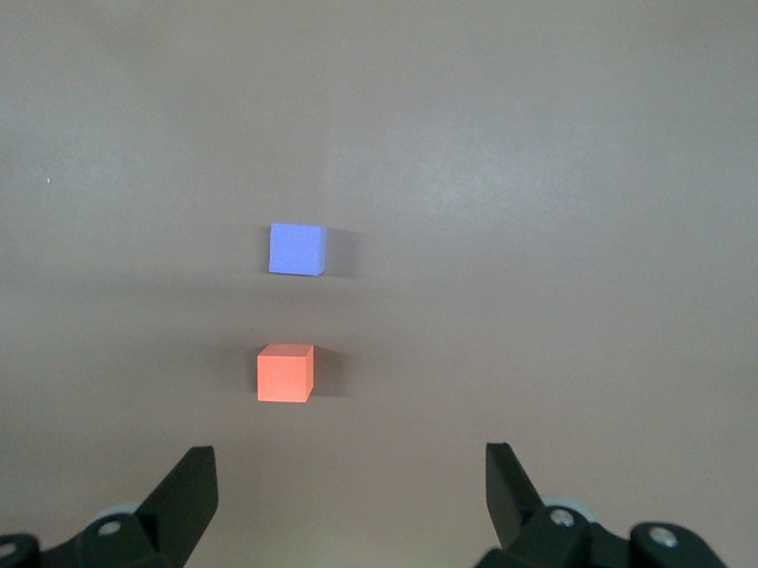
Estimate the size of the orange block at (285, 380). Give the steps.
Actual span ~ 7.4 cm
Edges: (285, 344), (285, 401)
Apparent span = 401 - 344 = 57 px
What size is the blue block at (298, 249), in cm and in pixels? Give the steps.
Actual span ~ 6.6 cm
Edges: (270, 248), (324, 251)
Apparent span = sqrt((324 - 270)**2 + (251 - 248)**2) = 54 px
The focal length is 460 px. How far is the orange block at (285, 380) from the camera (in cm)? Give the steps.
Distance from the camera = focal length * actual span / apparent span = 460 * 7.4 / 57 = 59.7 cm
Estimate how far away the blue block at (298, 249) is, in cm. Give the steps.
Distance from the camera = focal length * actual span / apparent span = 460 * 6.6 / 54 = 56.2 cm
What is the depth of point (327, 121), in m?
0.592
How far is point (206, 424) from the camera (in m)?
0.655
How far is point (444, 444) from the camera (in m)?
0.652
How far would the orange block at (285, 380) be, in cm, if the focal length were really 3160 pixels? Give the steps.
Distance from the camera = focal length * actual span / apparent span = 3160 * 7.4 / 57 = 410.2 cm
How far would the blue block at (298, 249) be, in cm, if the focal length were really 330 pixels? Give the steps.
Distance from the camera = focal length * actual span / apparent span = 330 * 6.6 / 54 = 40.3 cm
